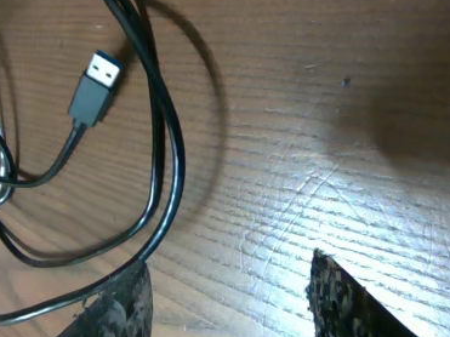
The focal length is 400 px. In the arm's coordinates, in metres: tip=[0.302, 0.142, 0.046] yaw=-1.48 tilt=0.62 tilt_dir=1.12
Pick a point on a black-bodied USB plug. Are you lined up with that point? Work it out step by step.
Black-bodied USB plug: pixel (94, 96)
Where the gripper would land, going straight down: (304, 238)
Offset right in the image ≈ -0.094 m
Offset up in the image ≈ 0.052 m
Image right, in the arm's axes = (cos(yaw), sin(yaw)) = (cos(-1.48), sin(-1.48)) = (0.091, -0.996)
Image up, in the arm's axes = (-sin(yaw), cos(yaw)) = (0.996, 0.091)
Move = offset right × image right + offset up × image up = -0.094 × (0.091, -0.996) + 0.052 × (0.996, 0.091) = (0.043, 0.098) m
New position = tip + move = (0.302, 0.142) + (0.043, 0.098) = (0.345, 0.240) m
Distance to move = √(0.043² + 0.098²) = 0.107 m
Lined up (within 0.02 m)? 0.107 ≥ 0.02, so no
